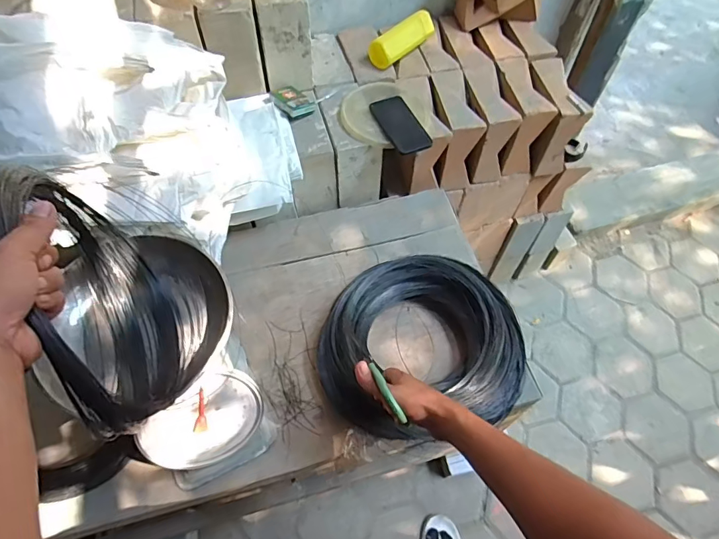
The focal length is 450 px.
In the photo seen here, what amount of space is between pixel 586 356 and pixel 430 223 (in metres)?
0.942

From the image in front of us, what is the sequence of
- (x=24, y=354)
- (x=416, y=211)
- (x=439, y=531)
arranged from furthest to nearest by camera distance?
(x=439, y=531) > (x=416, y=211) > (x=24, y=354)

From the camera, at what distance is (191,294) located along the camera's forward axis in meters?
0.635

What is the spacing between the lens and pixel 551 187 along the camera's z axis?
50.35 inches

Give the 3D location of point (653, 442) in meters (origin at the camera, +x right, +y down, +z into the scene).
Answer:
(0.947, 0.557, 1.448)

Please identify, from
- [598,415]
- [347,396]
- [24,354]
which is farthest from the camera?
[598,415]

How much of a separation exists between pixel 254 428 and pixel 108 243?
368 mm

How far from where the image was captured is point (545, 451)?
1.437 m

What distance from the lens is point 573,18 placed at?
134.7 cm

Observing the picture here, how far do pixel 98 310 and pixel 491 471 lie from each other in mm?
539

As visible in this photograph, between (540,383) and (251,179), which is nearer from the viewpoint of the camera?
(251,179)

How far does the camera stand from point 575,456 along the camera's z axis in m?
1.434

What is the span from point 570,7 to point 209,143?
1.178 m

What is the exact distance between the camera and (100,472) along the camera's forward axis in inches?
29.00

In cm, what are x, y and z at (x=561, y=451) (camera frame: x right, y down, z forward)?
(64.1, 58.0, 143.2)

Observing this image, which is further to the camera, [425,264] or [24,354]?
[425,264]

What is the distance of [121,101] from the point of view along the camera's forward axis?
803 mm

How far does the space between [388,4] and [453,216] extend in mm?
612

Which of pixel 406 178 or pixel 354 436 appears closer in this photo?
pixel 354 436

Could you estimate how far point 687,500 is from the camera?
4.554 feet

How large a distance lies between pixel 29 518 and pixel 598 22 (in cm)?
161.4

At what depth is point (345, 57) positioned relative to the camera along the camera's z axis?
110.9 cm

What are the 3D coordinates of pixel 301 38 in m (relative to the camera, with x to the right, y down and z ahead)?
(-0.121, -0.482, 0.937)
